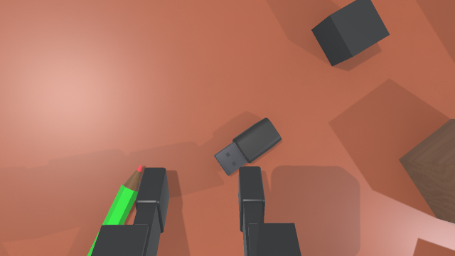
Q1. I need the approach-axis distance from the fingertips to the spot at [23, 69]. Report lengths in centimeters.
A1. 3.3 cm

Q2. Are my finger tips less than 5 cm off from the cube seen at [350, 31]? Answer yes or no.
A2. no

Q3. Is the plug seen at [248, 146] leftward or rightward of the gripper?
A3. right

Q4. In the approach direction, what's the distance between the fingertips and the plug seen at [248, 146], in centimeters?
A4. 1.6 cm

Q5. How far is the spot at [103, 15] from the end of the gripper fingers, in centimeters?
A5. 9.5 cm

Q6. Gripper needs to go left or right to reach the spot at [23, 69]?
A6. left

